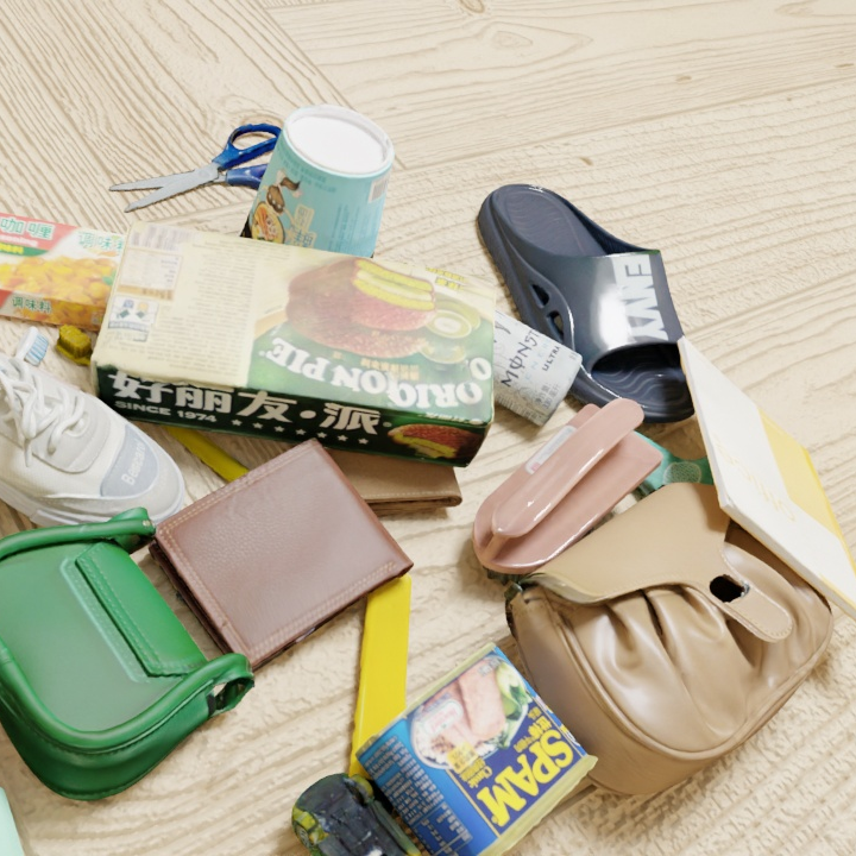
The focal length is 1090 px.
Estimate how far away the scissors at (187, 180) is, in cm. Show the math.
Opposite edges: (124, 209), (279, 135)
Actual span parallel to the image plane ~ 13.7 cm
Span in the image = sqrt((279 - 124)**2 + (209 - 135)**2) = 172 px
Distance from the camera = focal length * actual span / span in the image = 1090 * 13.7 / 172 = 86.8 cm
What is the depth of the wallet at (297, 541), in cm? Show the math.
Opposite edges: (190, 608), (361, 497)
Actual span parallel to the image plane ~ 11.8 cm
Span in the image = sqrt((361 - 190)**2 + (608 - 497)**2) = 204 px
Distance from the camera = focal length * actual span / span in the image = 1090 * 11.8 / 204 = 63.0 cm
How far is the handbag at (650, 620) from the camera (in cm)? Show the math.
Opposite edges: (554, 712), (781, 560)
Actual span parallel to the image plane ~ 16.1 cm
Span in the image = sqrt((781 - 554)**2 + (712 - 560)**2) = 273 px
Distance from the camera = focal length * actual span / span in the image = 1090 * 16.1 / 273 = 64.3 cm
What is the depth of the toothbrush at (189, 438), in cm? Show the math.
Opposite edges: (59, 331), (243, 475)
Actual span parallel to the image plane ~ 14.8 cm
Span in the image = sqrt((243 - 59)**2 + (475 - 331)**2) = 234 px
Distance from the camera = focal length * actual span / span in the image = 1090 * 14.8 / 234 = 68.9 cm
